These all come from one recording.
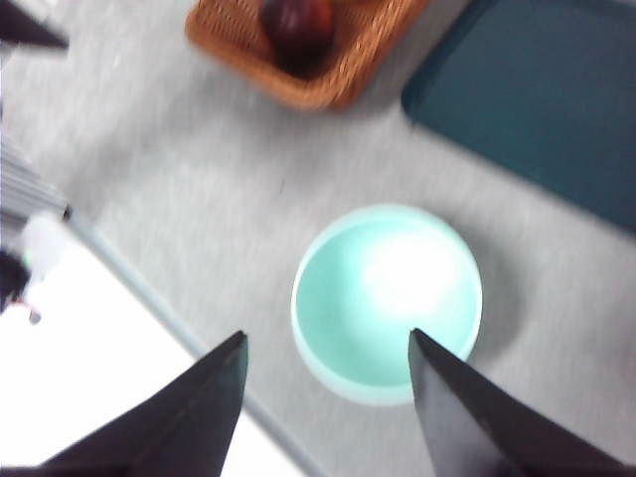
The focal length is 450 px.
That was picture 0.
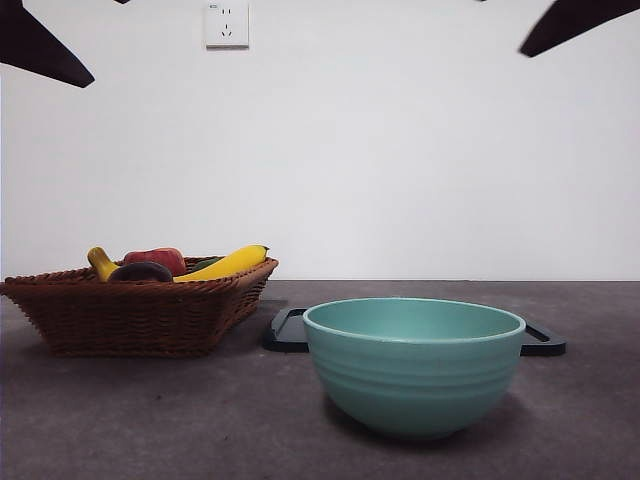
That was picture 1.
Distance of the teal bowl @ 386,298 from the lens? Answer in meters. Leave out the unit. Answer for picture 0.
0.333

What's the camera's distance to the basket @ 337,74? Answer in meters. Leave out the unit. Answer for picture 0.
0.334

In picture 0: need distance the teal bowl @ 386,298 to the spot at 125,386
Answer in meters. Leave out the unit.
0.242

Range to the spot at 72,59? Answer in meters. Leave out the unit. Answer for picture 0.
0.565

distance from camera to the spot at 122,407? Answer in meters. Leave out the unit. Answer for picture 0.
0.386

